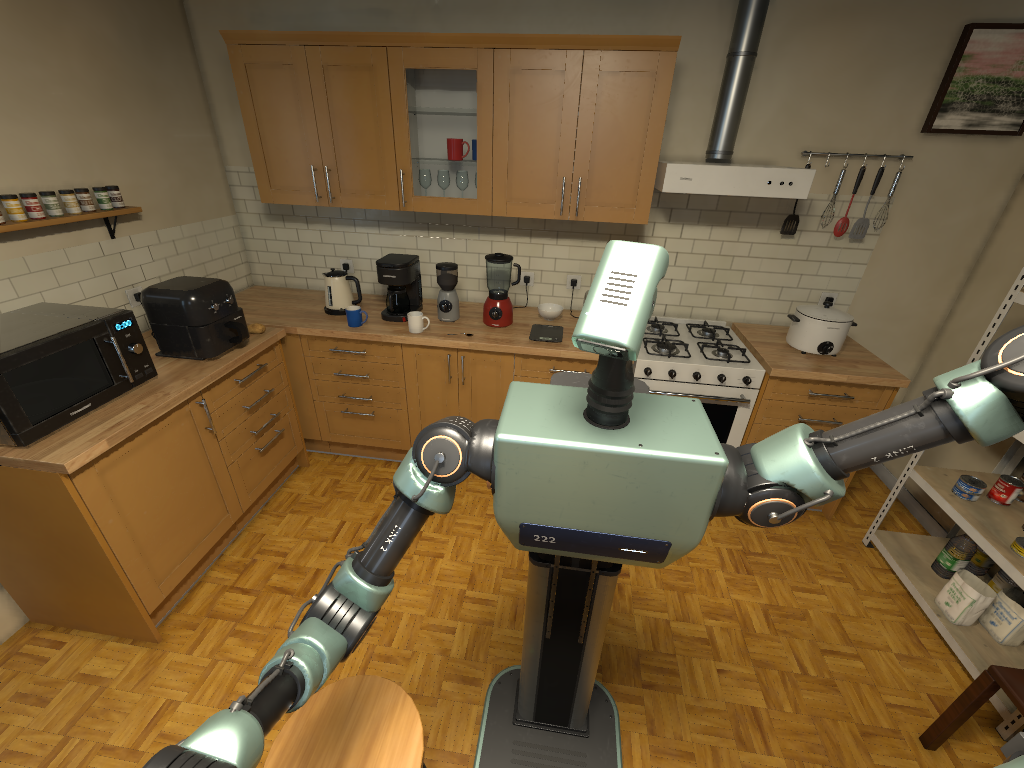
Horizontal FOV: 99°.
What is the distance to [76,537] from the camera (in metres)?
1.476

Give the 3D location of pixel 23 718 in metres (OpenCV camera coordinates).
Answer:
(-1.680, 1.150, 1.512)

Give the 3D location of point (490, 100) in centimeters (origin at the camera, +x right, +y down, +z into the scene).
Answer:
(-9.6, -126.5, 196.2)

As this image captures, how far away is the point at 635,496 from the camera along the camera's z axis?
2.042 feet

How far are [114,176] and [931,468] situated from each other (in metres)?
3.981

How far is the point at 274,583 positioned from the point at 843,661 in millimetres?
2440

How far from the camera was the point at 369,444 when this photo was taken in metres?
2.664

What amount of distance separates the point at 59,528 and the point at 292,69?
6.772ft

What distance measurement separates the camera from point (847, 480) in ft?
7.644

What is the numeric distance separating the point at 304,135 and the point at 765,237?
242.6cm

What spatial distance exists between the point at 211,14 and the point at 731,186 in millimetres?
2697

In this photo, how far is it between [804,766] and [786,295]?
7.004 feet

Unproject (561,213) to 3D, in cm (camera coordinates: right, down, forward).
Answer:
(23.7, -81.6, 210.3)

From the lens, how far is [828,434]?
590 mm

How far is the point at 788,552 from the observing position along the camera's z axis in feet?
7.397

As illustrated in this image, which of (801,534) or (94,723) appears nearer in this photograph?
(94,723)

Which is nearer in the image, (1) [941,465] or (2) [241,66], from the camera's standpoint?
(2) [241,66]

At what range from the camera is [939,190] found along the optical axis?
216.6cm

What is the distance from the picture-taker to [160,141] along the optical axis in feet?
7.146

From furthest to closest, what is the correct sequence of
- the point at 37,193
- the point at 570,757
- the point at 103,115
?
the point at 103,115 > the point at 37,193 > the point at 570,757

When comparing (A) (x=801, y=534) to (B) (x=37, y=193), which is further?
(A) (x=801, y=534)

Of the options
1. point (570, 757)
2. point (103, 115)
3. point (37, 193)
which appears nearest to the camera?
point (570, 757)

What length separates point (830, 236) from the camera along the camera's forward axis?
2325 millimetres
